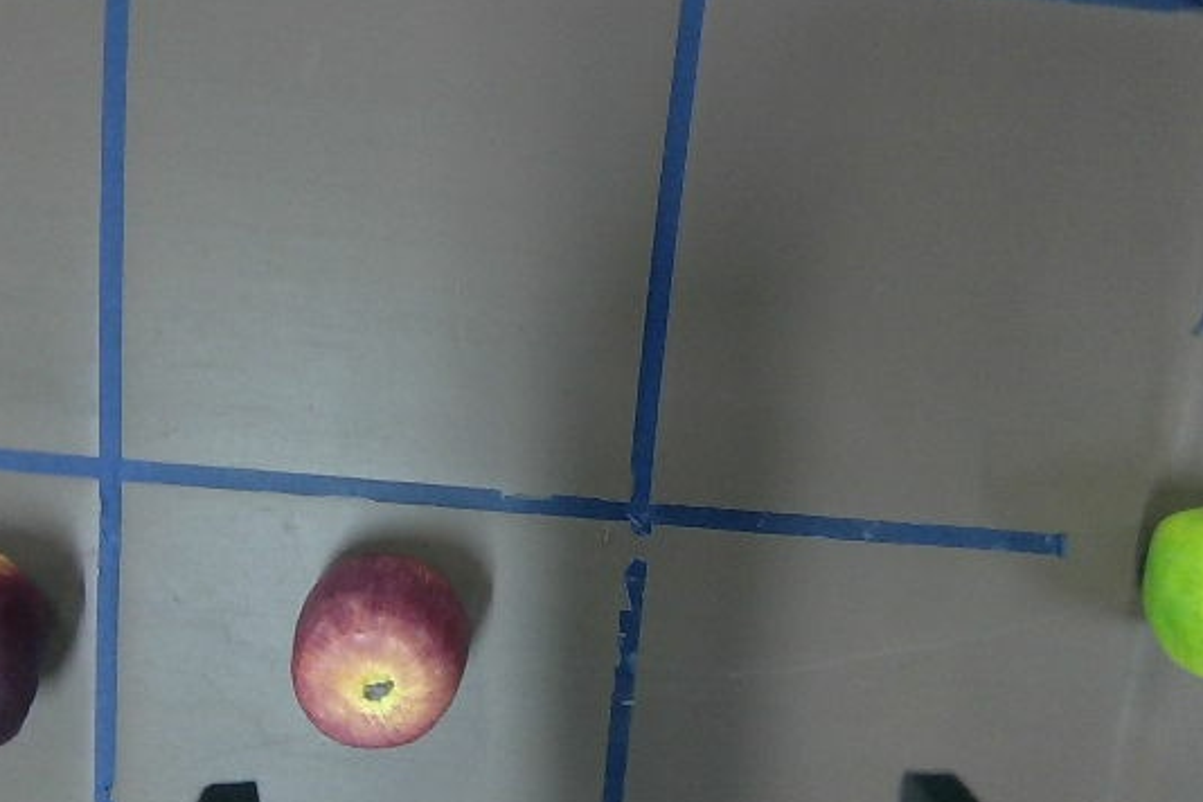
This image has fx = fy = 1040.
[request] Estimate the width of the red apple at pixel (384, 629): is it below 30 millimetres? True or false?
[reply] False
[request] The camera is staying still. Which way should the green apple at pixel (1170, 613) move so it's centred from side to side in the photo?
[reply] left
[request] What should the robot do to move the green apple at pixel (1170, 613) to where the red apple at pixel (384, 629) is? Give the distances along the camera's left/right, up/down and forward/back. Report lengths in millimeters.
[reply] 326 to the left, 3 down, 16 back
